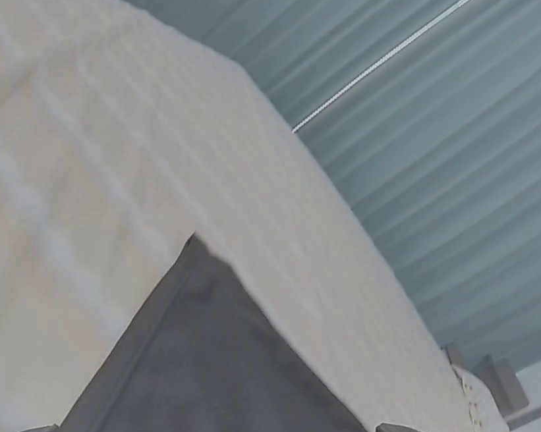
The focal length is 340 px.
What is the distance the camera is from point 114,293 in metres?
0.17

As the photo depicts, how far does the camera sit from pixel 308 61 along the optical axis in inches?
55.11

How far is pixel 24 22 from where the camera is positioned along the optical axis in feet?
0.84

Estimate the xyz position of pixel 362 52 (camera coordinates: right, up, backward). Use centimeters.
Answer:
(38.6, 66.9, -134.9)

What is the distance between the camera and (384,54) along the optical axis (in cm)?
133.5

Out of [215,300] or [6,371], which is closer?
[6,371]

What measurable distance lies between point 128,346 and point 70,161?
133mm

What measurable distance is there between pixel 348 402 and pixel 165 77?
1.597 feet

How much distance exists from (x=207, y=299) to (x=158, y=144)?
177mm

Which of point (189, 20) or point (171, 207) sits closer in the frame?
point (171, 207)

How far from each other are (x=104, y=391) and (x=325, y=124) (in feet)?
4.67

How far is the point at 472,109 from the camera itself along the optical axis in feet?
4.27

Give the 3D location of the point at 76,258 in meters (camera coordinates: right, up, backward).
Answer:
(-0.105, -0.021, -0.164)

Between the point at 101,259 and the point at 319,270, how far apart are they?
0.36 meters

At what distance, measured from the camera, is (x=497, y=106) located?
4.177ft

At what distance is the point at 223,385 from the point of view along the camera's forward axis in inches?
7.33

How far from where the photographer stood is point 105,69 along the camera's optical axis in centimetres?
33.8

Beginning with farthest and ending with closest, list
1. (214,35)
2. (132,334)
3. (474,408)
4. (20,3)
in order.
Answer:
(214,35)
(474,408)
(20,3)
(132,334)

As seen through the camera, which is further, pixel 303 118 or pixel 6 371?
pixel 303 118

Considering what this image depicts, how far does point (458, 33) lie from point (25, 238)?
1.61 meters

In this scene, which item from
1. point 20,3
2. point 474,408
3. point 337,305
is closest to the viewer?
point 20,3

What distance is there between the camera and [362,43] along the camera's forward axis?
52.89 inches

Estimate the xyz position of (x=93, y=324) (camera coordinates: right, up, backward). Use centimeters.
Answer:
(-8.8, -5.3, -14.8)
